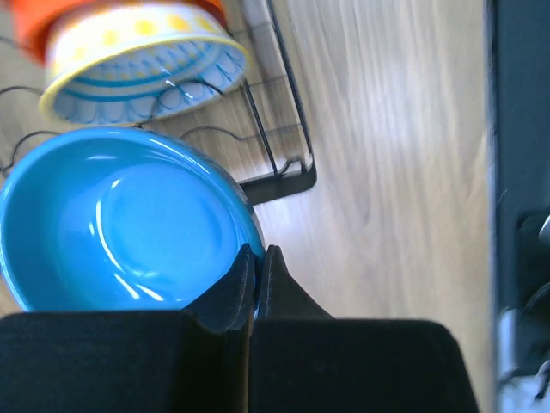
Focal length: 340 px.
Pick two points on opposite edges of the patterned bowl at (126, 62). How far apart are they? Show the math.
Real span ≈ 10.7 cm
Opposite edges: (46, 65), (248, 60)
Apparent span = √((248 - 46)² + (65 - 60)²) = 202 px
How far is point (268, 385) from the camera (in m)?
0.030
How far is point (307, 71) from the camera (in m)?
0.262
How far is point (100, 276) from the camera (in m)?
0.167
